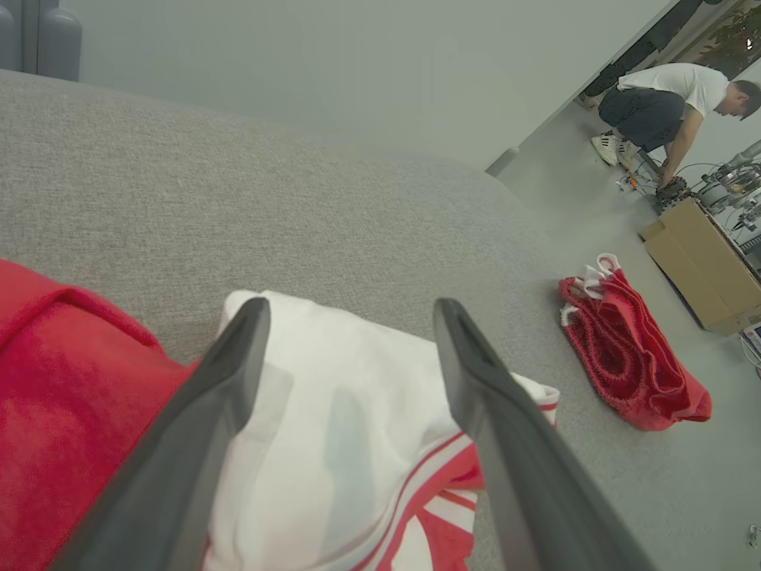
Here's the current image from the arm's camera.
farther target (the cardboard box located at x=732, y=300, the red garment located at x=643, y=382) = the cardboard box
est. length of the red garment located at x=643, y=382 = 5.3 in
object width the red garment located at x=643, y=382 = 2.5 in
